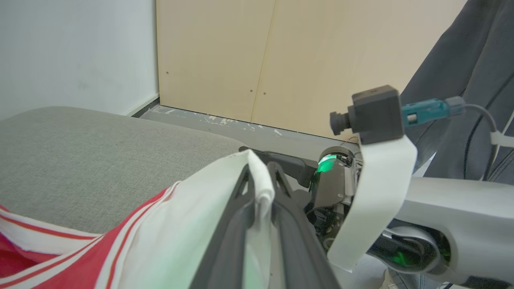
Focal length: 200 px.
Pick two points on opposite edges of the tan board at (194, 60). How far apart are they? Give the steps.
Real size ≈ 56.3 cm
Opposite edges: (158, 60), (262, 60)
Size in the image = 262 − 158 = 104 px
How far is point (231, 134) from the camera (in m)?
1.09
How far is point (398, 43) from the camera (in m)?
1.02
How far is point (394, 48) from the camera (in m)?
1.03
